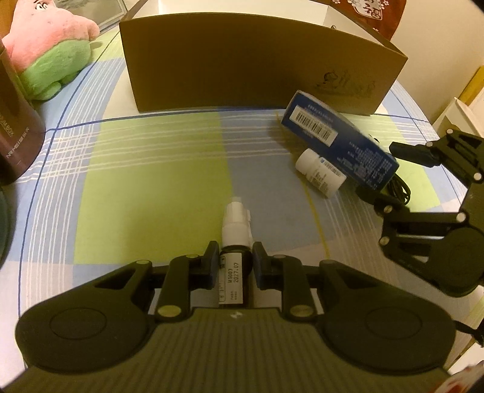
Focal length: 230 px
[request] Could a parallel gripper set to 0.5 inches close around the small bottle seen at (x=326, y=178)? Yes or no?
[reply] No
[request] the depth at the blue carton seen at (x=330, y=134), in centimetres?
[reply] Approx. 18.8 centimetres
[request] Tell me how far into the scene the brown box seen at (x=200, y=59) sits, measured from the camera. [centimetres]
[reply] Approx. 19.6 centimetres
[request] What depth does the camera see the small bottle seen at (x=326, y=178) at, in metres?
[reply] Approx. 0.196 metres
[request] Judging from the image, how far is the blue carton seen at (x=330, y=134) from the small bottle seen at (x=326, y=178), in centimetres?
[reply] Approx. 4.0 centimetres
